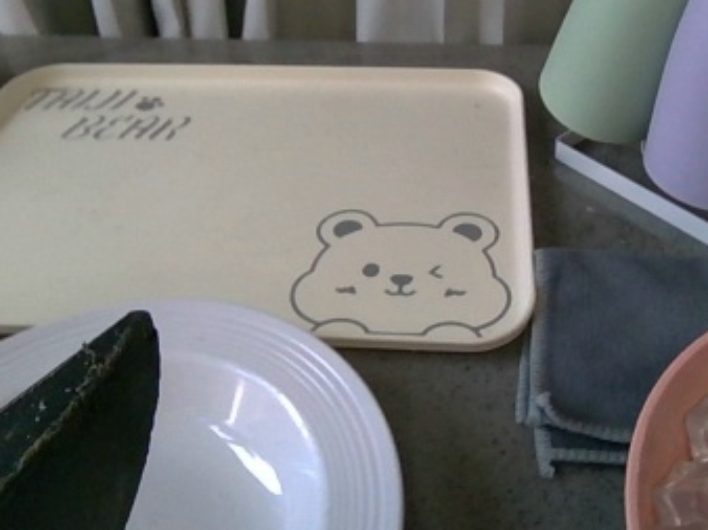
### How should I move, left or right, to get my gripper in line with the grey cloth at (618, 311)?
Right.

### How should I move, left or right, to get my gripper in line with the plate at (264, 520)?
Left.

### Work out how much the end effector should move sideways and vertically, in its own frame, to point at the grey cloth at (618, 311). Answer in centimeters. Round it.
Right: 8 centimeters; down: 20 centimeters.

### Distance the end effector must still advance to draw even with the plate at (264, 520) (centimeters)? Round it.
About 13 centimeters.

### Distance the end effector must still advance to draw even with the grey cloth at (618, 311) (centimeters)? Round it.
About 24 centimeters.

